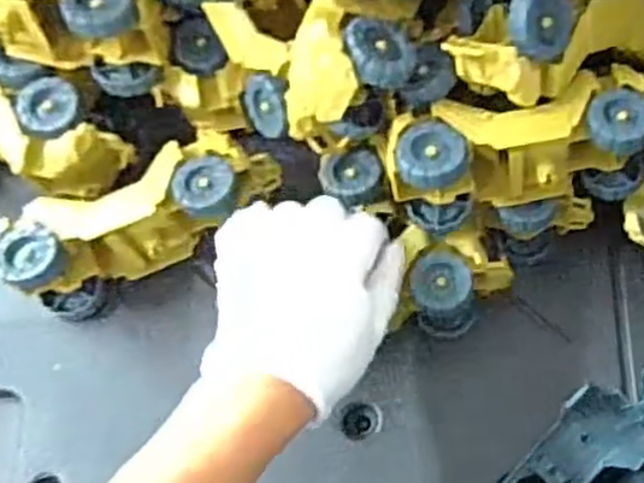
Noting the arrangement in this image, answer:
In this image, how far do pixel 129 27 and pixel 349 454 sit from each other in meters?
0.290

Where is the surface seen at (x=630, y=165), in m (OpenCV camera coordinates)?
(0.197, -0.051, 0.468)

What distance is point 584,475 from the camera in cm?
44.1

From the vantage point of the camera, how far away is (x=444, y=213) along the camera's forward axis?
0.469m

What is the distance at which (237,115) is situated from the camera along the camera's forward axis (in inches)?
22.14

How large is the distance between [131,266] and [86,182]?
68mm

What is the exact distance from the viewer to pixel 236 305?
438mm

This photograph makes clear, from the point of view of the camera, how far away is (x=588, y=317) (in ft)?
1.614

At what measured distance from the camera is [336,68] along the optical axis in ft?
1.411

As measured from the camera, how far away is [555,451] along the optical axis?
45.2 centimetres

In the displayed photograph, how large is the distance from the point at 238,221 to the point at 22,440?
212 millimetres

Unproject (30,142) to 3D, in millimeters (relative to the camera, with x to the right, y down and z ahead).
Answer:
(-173, -58, 568)

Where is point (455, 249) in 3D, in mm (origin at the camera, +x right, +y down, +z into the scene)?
(83, 5, 472)

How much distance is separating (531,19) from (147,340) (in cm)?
32.3

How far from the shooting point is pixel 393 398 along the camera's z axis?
49.8cm

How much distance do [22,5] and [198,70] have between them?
101 millimetres

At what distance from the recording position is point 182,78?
566 mm
